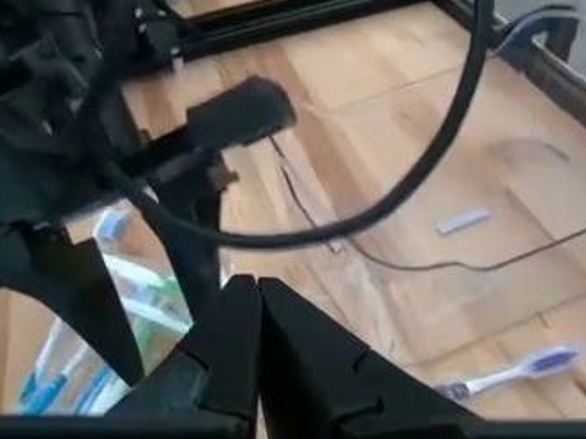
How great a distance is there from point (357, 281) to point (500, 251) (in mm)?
102

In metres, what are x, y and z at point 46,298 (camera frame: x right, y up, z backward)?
(-0.107, -0.035, -0.237)

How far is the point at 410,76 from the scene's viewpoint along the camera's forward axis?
59.4 cm

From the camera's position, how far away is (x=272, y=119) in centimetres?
20.4

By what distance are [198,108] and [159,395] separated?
0.514 feet

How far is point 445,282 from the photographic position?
408 millimetres

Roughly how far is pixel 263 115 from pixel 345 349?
0.138m

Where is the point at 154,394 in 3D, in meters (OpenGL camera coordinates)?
(-0.015, -0.019, -0.061)

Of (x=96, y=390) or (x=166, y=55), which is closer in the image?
(x=96, y=390)

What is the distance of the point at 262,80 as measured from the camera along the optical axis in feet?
0.679

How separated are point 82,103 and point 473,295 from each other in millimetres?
294

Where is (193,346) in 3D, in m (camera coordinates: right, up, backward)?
(-0.013, -0.016, -0.074)

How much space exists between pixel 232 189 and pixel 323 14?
0.300 metres

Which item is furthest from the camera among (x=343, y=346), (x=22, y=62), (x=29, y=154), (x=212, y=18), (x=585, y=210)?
(x=212, y=18)

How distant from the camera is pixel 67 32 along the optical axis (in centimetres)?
21.7

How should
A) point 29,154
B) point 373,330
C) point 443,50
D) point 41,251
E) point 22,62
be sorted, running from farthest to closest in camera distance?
1. point 443,50
2. point 373,330
3. point 41,251
4. point 22,62
5. point 29,154

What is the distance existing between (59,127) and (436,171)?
0.363m

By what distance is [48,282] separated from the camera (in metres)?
0.232

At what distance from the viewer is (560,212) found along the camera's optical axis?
0.449 metres

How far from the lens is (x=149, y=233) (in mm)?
457

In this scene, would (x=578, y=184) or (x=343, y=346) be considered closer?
(x=343, y=346)

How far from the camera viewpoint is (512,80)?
57.3 centimetres
